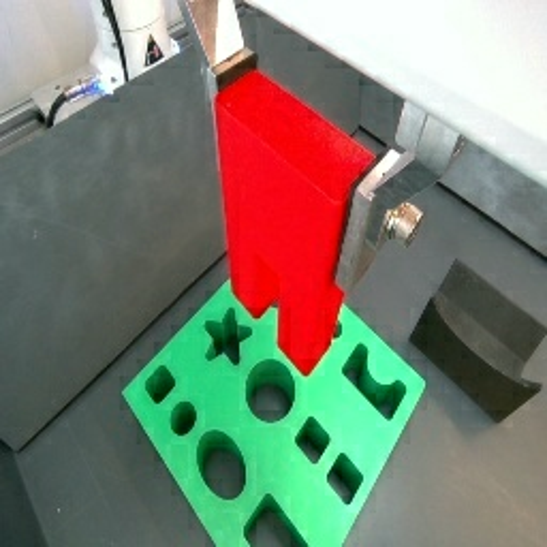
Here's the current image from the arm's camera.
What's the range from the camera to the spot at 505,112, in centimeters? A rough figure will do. 6
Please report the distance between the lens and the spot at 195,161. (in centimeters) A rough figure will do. 45
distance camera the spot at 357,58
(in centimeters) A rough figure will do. 8
